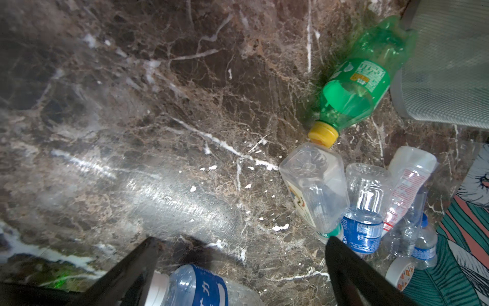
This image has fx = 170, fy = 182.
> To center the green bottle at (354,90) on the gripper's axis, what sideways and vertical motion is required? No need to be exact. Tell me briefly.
Shift 5 inches to the right and 2 inches up.
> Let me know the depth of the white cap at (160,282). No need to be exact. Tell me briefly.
6 inches, roughly.
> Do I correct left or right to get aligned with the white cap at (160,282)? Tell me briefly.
Left, judging by the image.
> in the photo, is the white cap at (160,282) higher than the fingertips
No.
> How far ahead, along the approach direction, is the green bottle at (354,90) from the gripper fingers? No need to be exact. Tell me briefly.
Around 5 inches to go.
